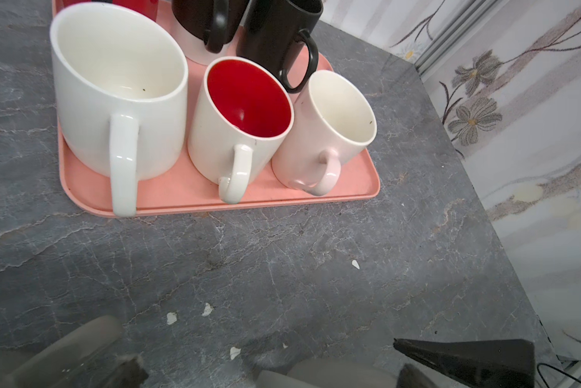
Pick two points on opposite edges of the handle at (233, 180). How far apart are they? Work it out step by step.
Actual size ~ 4.8 cm
Opposite edges: (225, 202), (247, 146)
Apparent size = sqrt((247 - 225)**2 + (202 - 146)**2) = 60 px
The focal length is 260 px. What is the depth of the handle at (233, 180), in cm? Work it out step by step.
Distance from the camera = focal length * actual size / apparent size = 260 * 4.8 / 60 = 20.8 cm
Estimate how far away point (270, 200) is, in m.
0.295
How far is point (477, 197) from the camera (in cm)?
55.3
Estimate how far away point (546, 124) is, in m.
0.532
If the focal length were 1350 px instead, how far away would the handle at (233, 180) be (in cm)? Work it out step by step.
Distance from the camera = focal length * actual size / apparent size = 1350 * 4.8 / 60 = 108.0 cm
